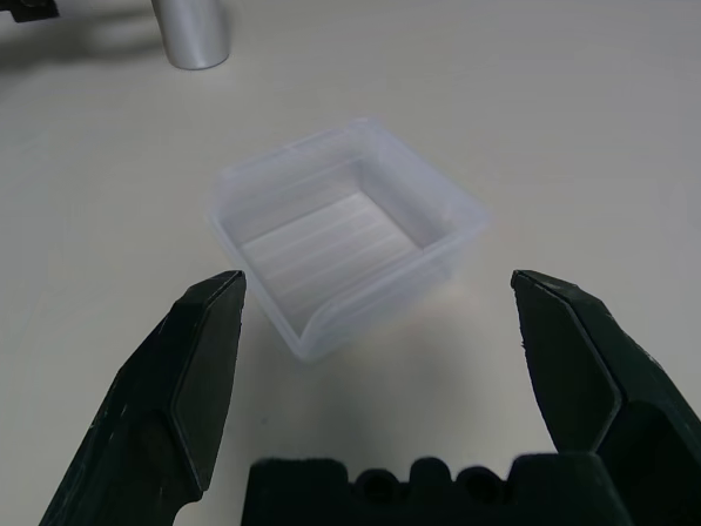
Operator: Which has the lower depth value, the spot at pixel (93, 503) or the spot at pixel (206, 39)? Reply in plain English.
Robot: Pretty sure it's the spot at pixel (93, 503).
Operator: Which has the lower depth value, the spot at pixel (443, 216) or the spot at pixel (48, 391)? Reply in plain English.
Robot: Pretty sure it's the spot at pixel (48, 391).
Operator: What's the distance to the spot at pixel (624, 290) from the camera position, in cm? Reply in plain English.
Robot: The spot at pixel (624, 290) sits about 25.6cm away.
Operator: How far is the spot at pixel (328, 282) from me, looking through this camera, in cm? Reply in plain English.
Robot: The camera is 25.7cm from the spot at pixel (328, 282).
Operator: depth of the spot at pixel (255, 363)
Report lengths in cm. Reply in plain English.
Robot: Close to 22.6cm.
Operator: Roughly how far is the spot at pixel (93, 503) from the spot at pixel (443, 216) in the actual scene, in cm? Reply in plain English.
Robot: Just about 24.2cm.
